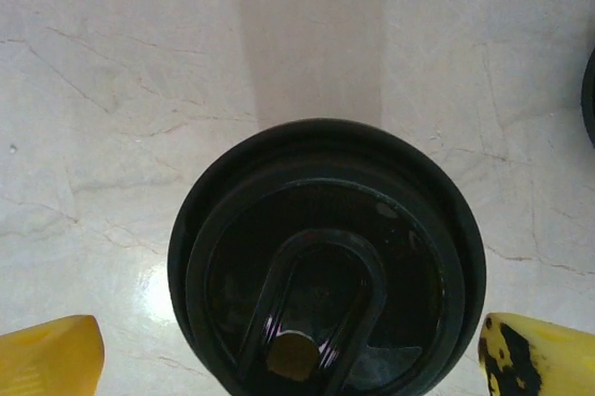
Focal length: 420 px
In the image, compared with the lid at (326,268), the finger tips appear lower.
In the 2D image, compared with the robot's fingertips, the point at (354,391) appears lower.
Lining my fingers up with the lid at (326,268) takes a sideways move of 1 cm right.
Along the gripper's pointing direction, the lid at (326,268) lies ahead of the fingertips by 2 cm.
